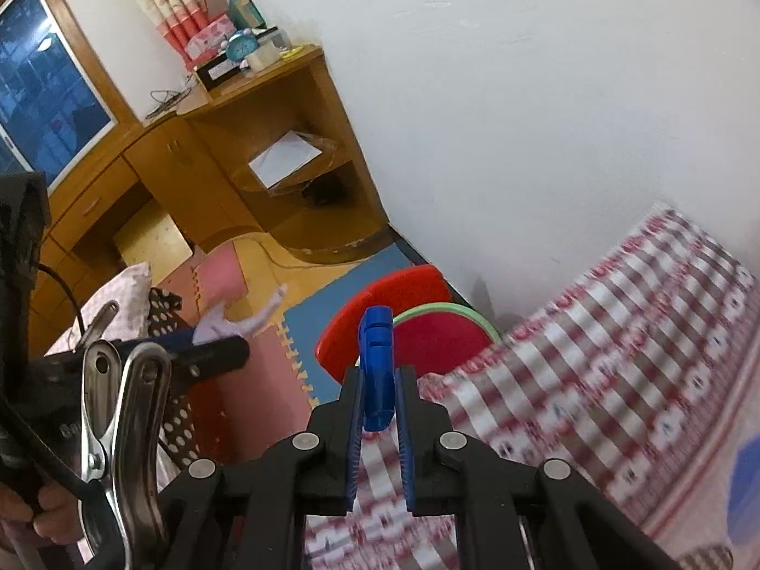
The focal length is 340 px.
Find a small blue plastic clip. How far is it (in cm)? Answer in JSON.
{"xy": [376, 360], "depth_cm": 12.2}
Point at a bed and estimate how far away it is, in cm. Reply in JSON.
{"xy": [627, 348], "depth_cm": 16.9}
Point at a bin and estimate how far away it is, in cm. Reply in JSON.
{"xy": [435, 335], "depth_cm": 59.6}
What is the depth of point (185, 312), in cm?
149.7
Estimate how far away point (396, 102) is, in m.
0.582
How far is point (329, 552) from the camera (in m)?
0.152
